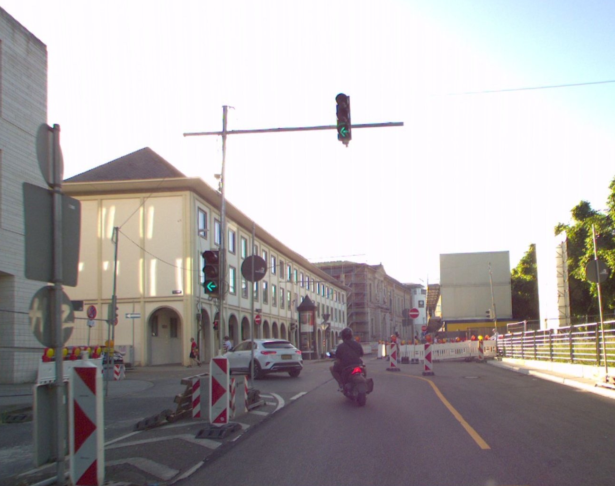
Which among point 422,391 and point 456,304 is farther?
point 456,304

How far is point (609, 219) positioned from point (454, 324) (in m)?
14.6

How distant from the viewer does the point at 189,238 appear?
103ft

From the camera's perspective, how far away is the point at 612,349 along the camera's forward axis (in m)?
11.9

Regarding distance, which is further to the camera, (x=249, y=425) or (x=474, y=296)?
(x=474, y=296)

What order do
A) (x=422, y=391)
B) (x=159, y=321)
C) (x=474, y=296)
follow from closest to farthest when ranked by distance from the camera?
(x=422, y=391) < (x=159, y=321) < (x=474, y=296)

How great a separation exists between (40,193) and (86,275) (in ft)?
96.9

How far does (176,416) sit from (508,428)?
5826mm

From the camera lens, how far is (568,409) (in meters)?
7.65

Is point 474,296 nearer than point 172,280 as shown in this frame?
No

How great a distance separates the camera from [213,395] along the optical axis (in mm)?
7310

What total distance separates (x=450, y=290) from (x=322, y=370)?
21653mm

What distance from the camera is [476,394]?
10262mm

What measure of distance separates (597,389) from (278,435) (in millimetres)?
8225

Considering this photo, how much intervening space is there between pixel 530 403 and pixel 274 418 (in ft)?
17.1

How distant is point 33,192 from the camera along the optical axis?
5.01 metres

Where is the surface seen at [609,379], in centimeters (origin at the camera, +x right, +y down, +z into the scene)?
(713, 308, 947)

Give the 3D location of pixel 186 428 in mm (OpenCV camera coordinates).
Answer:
(-1970, 3034, 7670)

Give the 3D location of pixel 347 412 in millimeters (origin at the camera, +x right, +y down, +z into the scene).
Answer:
(779, 3200, 8435)

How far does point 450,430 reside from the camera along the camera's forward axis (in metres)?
6.42

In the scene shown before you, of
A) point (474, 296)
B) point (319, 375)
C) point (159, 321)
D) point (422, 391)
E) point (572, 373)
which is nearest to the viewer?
point (422, 391)

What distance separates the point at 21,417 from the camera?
29.7 ft

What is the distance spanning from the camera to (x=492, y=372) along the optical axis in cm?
1657
